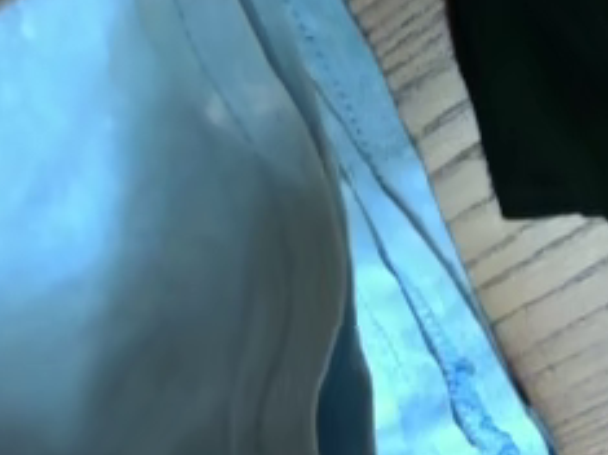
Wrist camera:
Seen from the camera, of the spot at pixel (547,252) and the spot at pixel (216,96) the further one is the spot at pixel (547,252).
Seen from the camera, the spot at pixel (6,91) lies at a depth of 6.2 in.
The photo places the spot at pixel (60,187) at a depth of 6.6 in.
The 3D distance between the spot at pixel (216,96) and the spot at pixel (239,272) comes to 1.4 in.
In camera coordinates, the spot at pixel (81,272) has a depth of 6.9 in.
